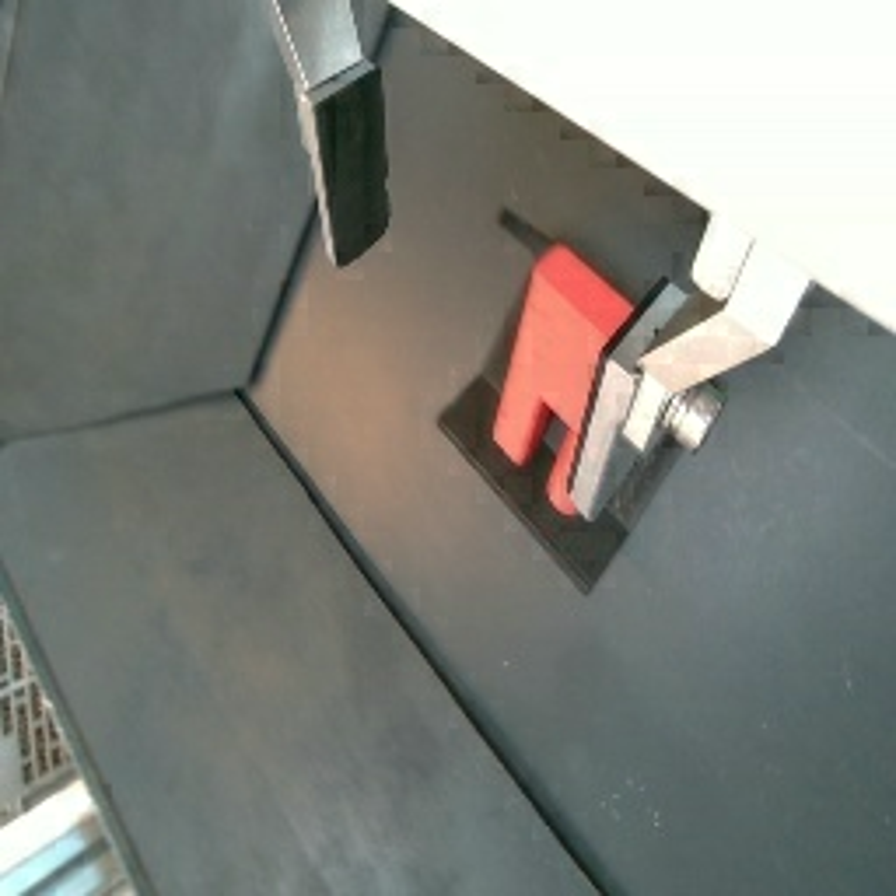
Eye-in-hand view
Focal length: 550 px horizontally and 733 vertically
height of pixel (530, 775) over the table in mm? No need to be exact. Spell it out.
Zero millimetres.

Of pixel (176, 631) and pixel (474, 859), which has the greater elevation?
Pixel (176, 631).

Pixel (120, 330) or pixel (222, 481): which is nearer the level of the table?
Pixel (222, 481).

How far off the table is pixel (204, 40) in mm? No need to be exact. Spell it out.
Seventy-five millimetres.

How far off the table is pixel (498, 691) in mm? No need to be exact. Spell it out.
Zero millimetres.

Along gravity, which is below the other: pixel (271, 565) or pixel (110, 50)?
Pixel (271, 565).

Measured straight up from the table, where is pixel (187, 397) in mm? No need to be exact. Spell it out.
Thirty-four millimetres.

